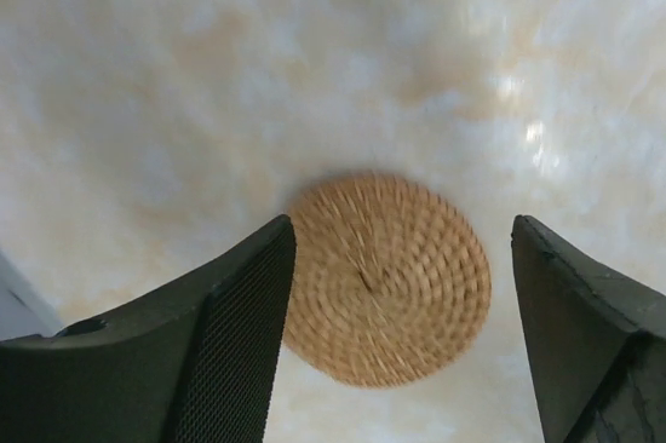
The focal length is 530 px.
By how much should the gripper move forward to bring its tips level with the woven rattan coaster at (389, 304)? Use a full sentence.
The along-axis distance from the fingertips to the woven rattan coaster works out to 0.016 meters.

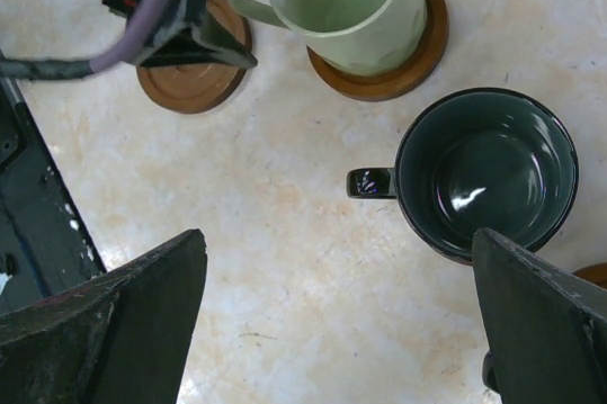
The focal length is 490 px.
By how much should the gripper move forward to bring its tips level with the brown coaster at (389, 84)? Use a full sentence.
The along-axis distance from the fingertips to the brown coaster at (389, 84) works out to 0.197 meters.

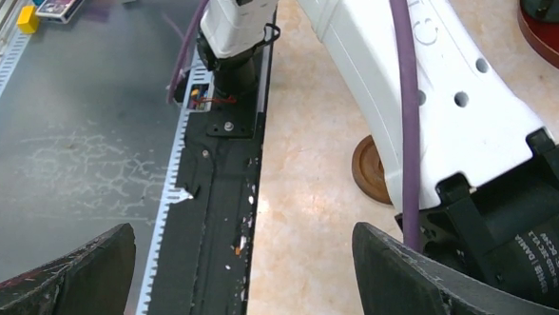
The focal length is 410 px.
By how much should the gripper move forward to bring its tips level with the brown coaster at (367, 166)? Use a full sentence.
The along-axis distance from the fingertips to the brown coaster at (367, 166) works out to 0.277 meters.

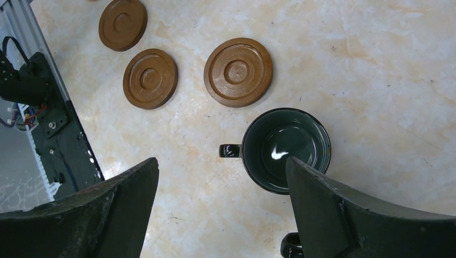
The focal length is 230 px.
By how much should the gripper move forward to bring its tips level with the dark green cup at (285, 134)? Use a full sentence.
The along-axis distance from the fingertips to the dark green cup works out to 0.118 meters.

